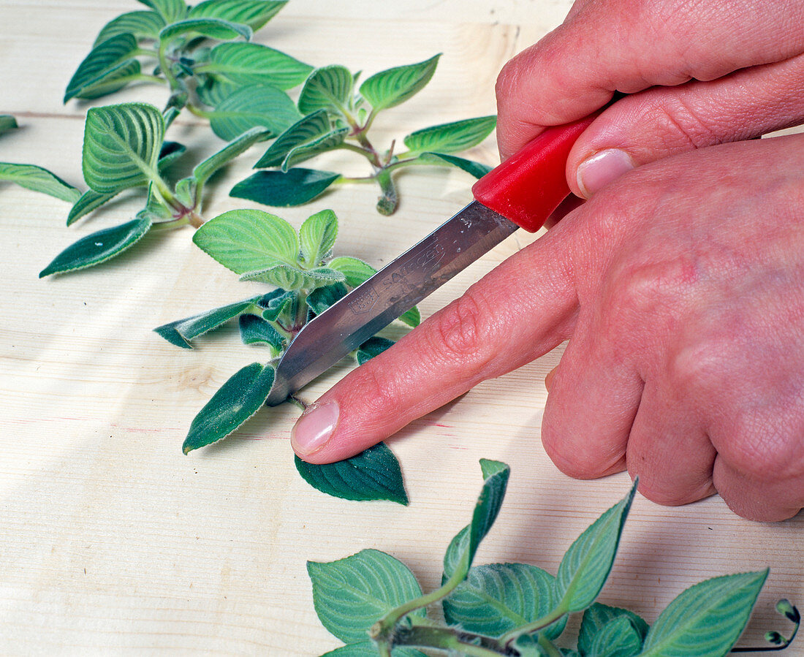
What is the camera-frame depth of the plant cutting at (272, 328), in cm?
44.0
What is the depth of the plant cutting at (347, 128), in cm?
47.9
